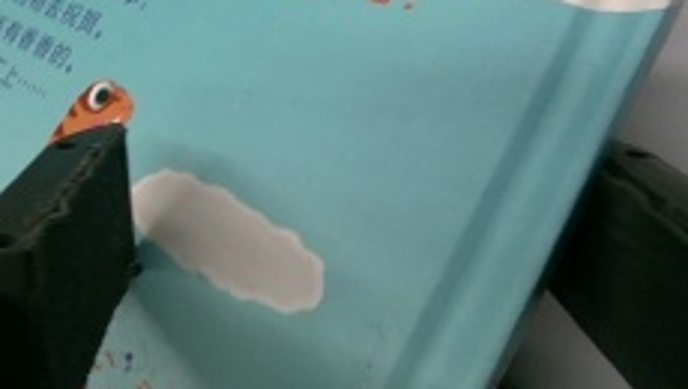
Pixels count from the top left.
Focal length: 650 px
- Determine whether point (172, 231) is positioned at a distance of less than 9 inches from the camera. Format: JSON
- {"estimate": true}
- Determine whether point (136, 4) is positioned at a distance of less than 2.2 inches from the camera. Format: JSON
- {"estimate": false}
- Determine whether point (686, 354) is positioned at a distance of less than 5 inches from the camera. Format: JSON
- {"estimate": true}
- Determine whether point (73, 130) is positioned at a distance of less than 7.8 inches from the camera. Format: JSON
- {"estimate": true}
